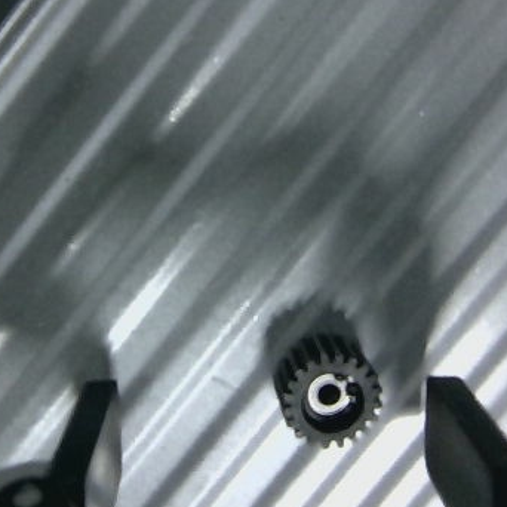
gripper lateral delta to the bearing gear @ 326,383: Right 1 centimetre.
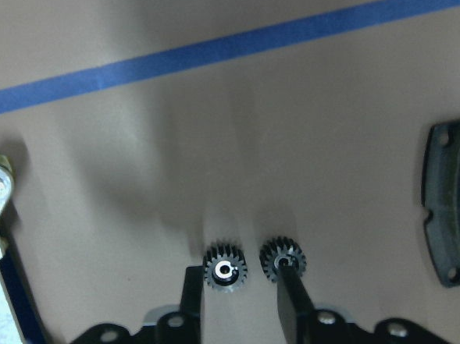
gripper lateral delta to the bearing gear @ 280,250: Right 2 centimetres.
